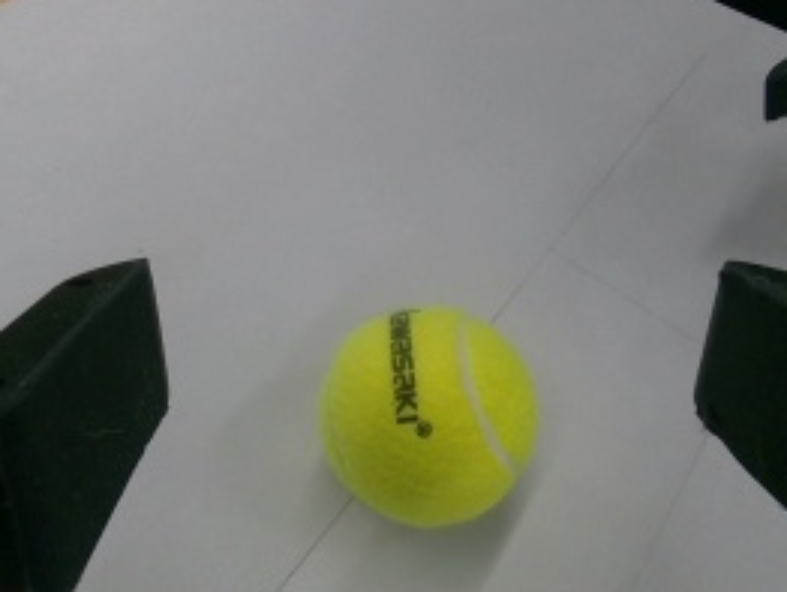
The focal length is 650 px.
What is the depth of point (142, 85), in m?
0.310
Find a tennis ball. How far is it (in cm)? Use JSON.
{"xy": [428, 398], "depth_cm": 17.3}
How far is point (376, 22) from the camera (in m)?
0.358
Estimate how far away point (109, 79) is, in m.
0.310
